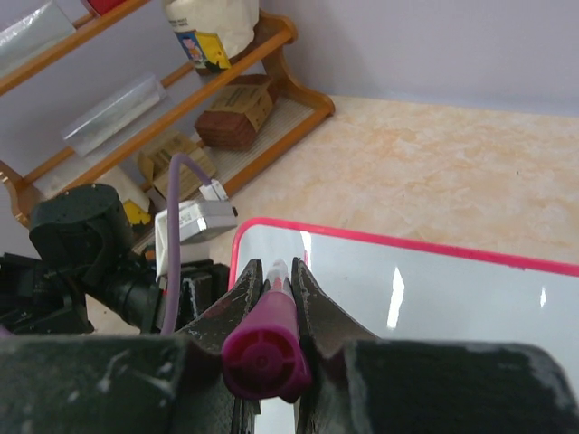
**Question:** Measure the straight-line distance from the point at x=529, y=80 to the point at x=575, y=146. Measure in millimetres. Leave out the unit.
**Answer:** 113

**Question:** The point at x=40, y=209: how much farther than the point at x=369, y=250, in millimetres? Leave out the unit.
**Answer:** 63

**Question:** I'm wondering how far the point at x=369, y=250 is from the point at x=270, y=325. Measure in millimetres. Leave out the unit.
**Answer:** 159

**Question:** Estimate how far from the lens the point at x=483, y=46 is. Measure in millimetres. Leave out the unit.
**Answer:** 482

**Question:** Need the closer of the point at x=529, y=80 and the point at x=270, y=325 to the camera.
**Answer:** point at x=270, y=325

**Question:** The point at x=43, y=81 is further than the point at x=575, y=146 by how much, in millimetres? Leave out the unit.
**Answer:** 165

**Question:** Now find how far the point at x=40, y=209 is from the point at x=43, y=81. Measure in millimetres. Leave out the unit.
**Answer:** 453

